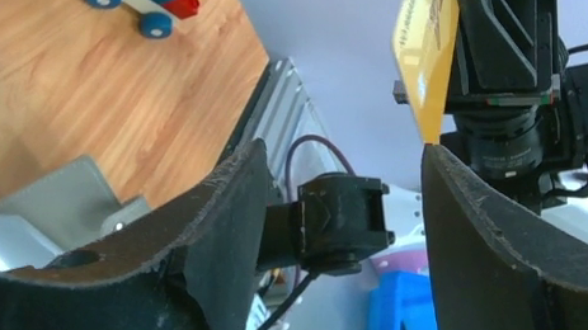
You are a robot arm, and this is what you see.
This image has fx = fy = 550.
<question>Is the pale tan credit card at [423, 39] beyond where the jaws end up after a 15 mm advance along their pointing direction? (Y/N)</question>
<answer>Y</answer>
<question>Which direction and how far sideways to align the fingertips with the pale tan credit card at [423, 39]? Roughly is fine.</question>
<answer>right: 24 mm</answer>
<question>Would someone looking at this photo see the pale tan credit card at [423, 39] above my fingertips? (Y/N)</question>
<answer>Y</answer>
